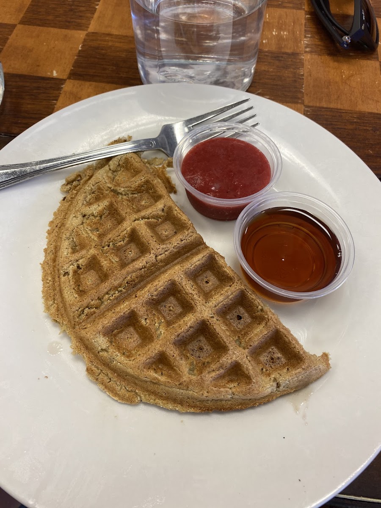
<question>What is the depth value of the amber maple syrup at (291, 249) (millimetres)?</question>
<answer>265 millimetres.</answer>
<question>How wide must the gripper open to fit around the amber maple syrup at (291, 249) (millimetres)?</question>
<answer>53 millimetres.</answer>
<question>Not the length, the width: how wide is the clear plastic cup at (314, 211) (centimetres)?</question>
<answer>6.6 centimetres.</answer>
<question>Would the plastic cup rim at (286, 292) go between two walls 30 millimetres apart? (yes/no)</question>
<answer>No.</answer>
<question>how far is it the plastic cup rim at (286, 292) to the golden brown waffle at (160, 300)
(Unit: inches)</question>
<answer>2.5 inches.</answer>
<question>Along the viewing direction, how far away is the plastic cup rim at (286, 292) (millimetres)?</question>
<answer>246 millimetres.</answer>
